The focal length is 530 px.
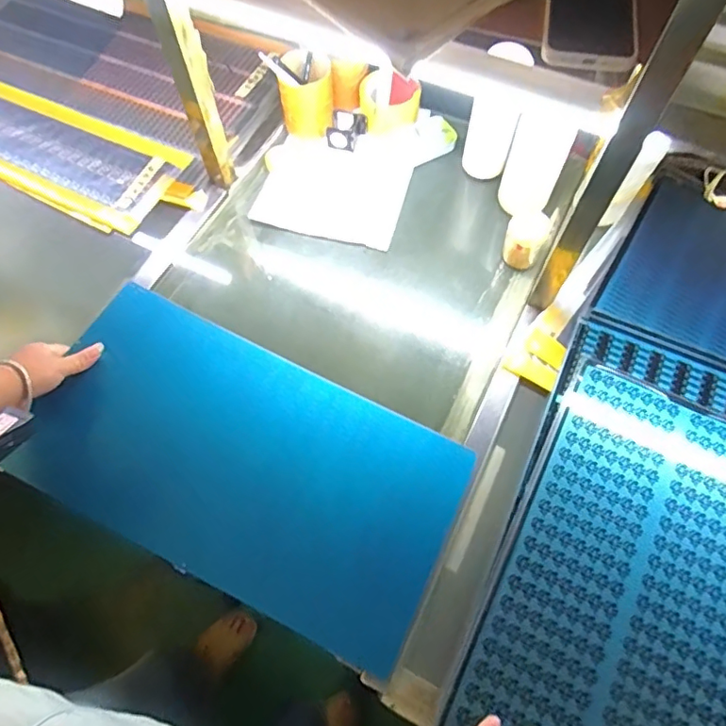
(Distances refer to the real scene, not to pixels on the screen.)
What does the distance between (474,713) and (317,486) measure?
28.2cm

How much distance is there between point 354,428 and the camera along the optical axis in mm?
650

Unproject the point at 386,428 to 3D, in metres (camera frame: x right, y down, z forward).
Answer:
(0.028, 0.080, 0.647)

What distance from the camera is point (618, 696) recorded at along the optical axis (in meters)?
0.522

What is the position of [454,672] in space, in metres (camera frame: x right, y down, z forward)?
(0.093, 0.312, 0.531)

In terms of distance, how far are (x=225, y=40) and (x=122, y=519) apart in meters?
0.819

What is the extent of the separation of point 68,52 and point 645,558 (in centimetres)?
121.0

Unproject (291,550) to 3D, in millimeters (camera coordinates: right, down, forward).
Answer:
(-84, 220, 621)

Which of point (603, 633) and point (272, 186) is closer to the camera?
point (603, 633)

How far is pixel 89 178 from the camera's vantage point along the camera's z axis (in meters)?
0.831

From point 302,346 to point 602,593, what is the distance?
1.510ft

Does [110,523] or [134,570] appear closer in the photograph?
[110,523]

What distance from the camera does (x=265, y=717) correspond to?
110.9 cm

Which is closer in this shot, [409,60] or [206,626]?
[409,60]

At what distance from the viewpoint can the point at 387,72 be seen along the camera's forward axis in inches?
33.34

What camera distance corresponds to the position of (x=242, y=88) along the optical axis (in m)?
0.914

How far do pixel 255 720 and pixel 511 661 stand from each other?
0.814m

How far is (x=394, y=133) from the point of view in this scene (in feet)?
2.833

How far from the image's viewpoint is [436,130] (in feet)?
2.771

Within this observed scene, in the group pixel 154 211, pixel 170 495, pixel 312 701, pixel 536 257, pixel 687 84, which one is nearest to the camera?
pixel 687 84

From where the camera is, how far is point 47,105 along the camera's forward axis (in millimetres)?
876

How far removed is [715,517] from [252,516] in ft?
1.725

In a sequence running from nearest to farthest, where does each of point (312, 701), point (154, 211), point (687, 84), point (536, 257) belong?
point (687, 84) → point (536, 257) → point (154, 211) → point (312, 701)
